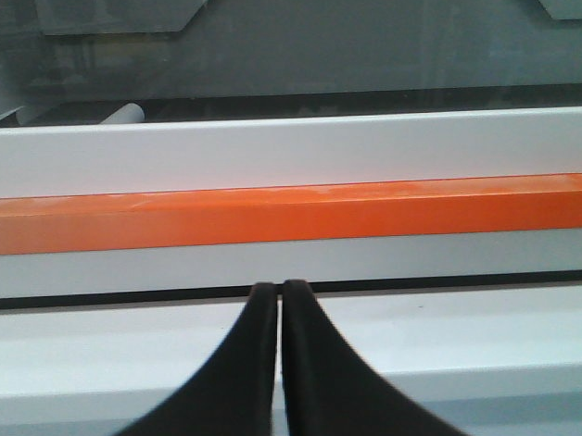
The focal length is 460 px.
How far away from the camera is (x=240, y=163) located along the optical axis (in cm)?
24.0

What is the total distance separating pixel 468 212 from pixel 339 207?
0.223ft

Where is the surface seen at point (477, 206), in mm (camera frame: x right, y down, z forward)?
(96, -6, 240)

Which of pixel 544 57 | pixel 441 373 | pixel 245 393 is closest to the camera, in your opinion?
pixel 245 393

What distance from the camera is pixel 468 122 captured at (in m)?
0.238

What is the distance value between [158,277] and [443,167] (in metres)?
0.167

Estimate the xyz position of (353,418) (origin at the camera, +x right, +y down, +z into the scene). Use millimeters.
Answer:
(8, 27, 63)

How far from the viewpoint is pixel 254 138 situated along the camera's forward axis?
0.762ft

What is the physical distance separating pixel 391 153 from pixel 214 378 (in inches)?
7.54

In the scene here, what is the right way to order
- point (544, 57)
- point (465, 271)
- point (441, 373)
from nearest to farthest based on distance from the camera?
point (441, 373)
point (465, 271)
point (544, 57)

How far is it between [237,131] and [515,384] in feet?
0.621

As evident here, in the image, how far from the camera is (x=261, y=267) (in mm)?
253

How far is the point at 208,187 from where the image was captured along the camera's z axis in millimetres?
244

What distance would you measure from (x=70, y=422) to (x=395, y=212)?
192 millimetres

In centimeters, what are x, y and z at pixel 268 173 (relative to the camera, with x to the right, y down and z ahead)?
(-1.2, -2.4, 24.4)

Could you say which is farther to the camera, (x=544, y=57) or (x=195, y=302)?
(x=544, y=57)

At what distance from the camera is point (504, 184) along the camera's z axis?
0.247 meters

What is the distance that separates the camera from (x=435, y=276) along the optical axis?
0.881 feet

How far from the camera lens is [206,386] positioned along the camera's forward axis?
7.3 cm

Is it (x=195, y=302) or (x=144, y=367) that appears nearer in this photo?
(x=144, y=367)

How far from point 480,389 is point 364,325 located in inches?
2.51

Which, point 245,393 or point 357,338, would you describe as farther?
point 357,338

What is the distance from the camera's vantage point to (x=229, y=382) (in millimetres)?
73
